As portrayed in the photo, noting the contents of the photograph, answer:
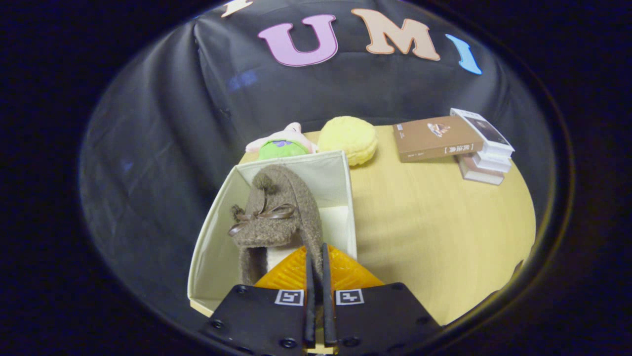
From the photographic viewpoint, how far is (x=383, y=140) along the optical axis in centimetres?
49.2

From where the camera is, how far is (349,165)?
0.42m

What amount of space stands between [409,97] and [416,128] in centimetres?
28.2

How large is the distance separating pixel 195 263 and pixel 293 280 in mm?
156

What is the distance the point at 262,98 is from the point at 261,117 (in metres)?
0.11

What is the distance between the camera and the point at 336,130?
1.293 ft

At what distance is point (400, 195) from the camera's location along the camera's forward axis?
1.156ft

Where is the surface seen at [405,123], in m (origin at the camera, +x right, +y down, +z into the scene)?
(0.296, -0.240, 0.471)

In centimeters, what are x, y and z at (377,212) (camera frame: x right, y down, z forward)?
(12.9, 7.2, 33.9)

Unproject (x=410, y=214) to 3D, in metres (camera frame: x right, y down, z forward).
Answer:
(0.201, 0.078, 0.315)

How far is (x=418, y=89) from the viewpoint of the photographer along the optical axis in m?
0.49

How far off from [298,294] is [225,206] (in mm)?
217

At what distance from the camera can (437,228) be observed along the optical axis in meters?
0.27

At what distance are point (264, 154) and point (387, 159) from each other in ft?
1.13

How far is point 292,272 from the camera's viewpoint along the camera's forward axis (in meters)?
0.09

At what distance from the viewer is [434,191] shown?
33.1 cm

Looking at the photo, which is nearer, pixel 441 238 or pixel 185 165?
pixel 441 238

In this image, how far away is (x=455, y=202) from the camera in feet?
0.96

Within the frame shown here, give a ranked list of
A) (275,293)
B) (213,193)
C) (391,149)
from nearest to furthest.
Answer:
1. (275,293)
2. (391,149)
3. (213,193)

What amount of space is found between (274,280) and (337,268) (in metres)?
0.04

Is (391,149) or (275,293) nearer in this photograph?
(275,293)

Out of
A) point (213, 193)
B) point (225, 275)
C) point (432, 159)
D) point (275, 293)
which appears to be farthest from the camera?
point (213, 193)

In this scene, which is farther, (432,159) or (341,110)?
(341,110)
